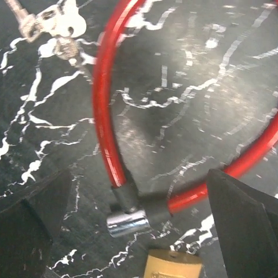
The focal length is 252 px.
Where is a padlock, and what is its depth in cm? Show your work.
Pixel: (174, 267)
Endpoints: (146, 263), (201, 263)
Size in pixels = 201 - 146 = 55 px
True size: about 5.7 cm
Depth = focal length * true size / size in pixels = 252 * 5.7 / 55 = 26.1 cm
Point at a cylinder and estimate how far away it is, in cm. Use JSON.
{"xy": [130, 220], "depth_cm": 23.3}
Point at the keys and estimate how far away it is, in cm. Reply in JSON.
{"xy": [52, 26], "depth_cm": 20.1}
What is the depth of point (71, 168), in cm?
24.2
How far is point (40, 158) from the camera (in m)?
0.241
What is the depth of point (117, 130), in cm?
22.7
